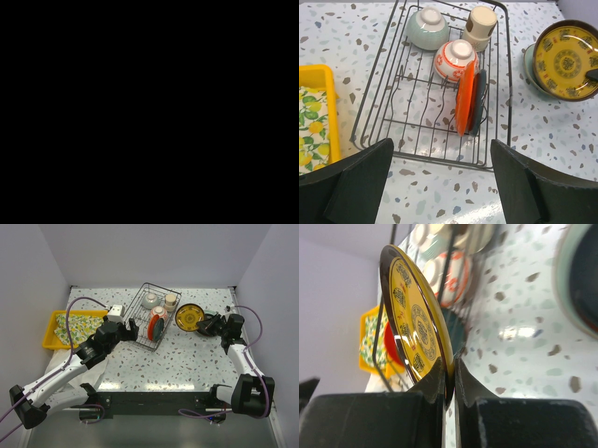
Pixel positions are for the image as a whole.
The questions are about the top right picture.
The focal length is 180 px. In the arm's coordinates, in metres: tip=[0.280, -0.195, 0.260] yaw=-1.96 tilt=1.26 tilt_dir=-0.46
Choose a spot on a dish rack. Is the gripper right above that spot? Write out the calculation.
Dish rack: at (416, 123)
Going straight down, the gripper lands at: (420, 173)
Offset right in the picture ≈ -0.018 m
Offset up in the picture ≈ 0.104 m
Picture right, in the arm's axes = (cos(yaw), sin(yaw)) = (cos(-1.96), sin(-1.96)) = (-0.379, -0.925)
Picture up, in the arm's axes = (-sin(yaw), cos(yaw)) = (0.925, -0.379)
Move = offset right × picture right + offset up × picture up = -0.018 × (-0.379, -0.925) + 0.104 × (0.925, -0.379) = (0.103, -0.023) m
New position = tip + move = (0.280, -0.195) + (0.103, -0.023) = (0.383, -0.218) m
Length of the move = √(0.103² + (-0.023)²) = 0.106 m
Lined up (within 0.02 m)? 0.106 ≥ 0.02, so no
